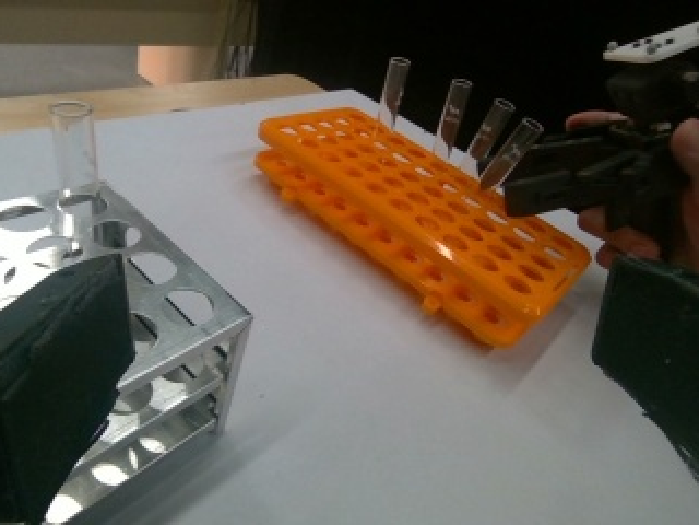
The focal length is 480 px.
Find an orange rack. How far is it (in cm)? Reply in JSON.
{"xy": [490, 265], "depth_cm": 29.8}
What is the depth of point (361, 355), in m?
0.274
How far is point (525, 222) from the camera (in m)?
0.355
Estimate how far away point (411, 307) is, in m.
0.319
